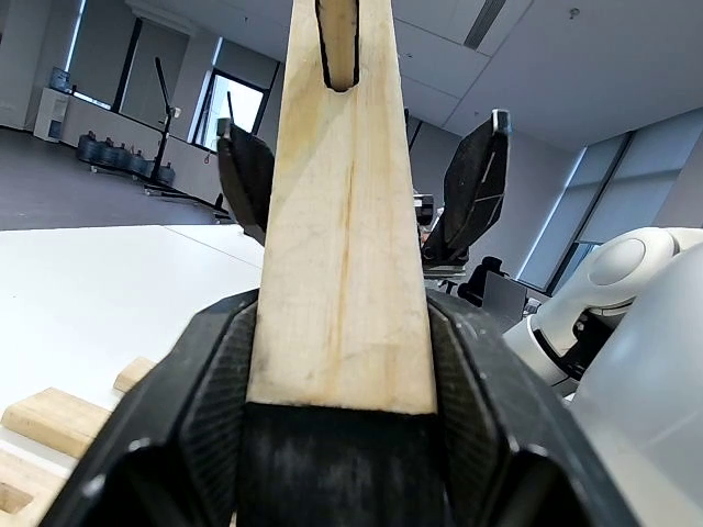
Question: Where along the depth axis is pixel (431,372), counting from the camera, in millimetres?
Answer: 72

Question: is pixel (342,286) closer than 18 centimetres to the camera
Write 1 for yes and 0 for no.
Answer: 1

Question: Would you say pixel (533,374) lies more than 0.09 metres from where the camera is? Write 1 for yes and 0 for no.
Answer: 0

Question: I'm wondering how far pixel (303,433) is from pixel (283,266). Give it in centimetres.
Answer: 3.9

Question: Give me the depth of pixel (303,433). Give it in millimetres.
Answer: 68

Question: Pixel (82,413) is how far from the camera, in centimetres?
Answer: 26.4

